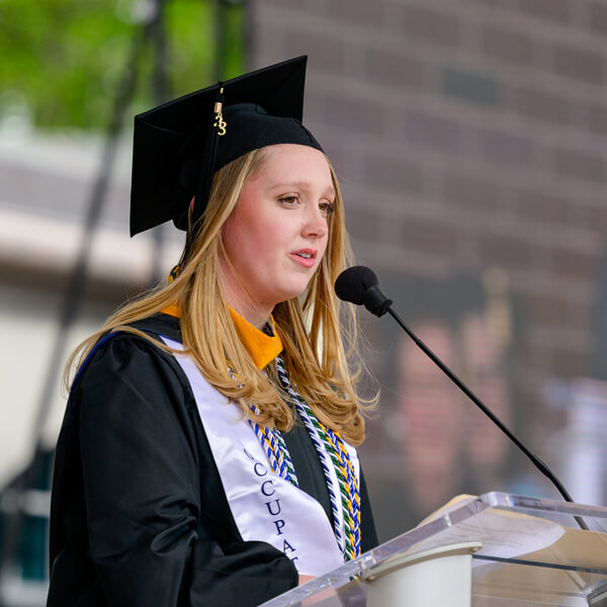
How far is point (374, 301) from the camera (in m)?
4.477
